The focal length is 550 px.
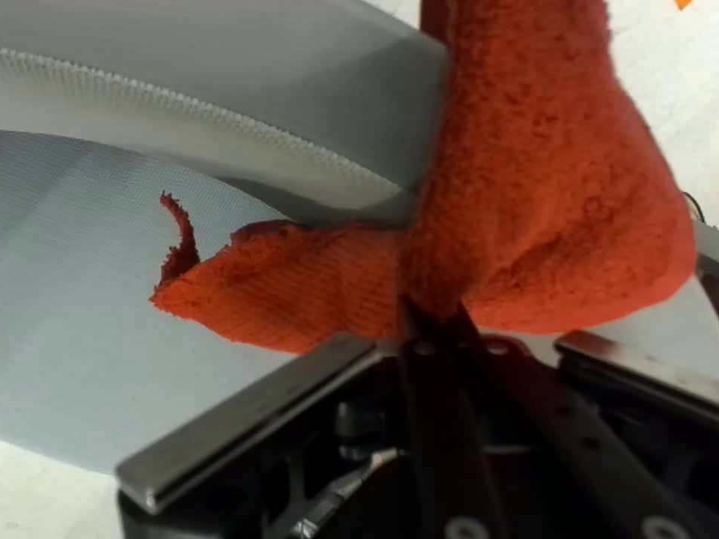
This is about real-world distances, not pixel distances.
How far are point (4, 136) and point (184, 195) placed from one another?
175 mm

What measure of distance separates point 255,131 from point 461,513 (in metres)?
0.120

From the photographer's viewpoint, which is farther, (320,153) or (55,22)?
(320,153)

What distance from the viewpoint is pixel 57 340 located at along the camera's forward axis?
61.8 cm

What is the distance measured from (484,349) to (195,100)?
10.2 centimetres

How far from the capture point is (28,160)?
53.0 centimetres

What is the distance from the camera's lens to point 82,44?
13.7 cm

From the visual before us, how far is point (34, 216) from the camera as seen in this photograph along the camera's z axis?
1.819 ft

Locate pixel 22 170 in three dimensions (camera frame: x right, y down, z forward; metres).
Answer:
(-0.334, -0.098, 0.532)

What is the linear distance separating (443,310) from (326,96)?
0.068 metres

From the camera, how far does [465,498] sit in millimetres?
80

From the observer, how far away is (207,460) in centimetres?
8.9

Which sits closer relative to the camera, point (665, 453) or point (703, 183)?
point (665, 453)

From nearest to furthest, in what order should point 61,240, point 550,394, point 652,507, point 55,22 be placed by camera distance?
point 652,507 → point 550,394 → point 55,22 → point 61,240

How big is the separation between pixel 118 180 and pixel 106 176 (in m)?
0.012

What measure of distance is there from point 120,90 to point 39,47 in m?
0.021

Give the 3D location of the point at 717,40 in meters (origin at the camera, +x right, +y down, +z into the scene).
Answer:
(0.714, -0.459, 1.129)

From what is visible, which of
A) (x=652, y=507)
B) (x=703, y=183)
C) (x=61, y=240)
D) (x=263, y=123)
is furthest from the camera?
(x=703, y=183)

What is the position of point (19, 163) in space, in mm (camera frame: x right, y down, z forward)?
(-334, -104, 528)

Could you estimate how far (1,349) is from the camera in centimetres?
60.2

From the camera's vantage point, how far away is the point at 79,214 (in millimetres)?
568

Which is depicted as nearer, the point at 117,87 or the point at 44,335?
the point at 117,87

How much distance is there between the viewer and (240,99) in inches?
5.92
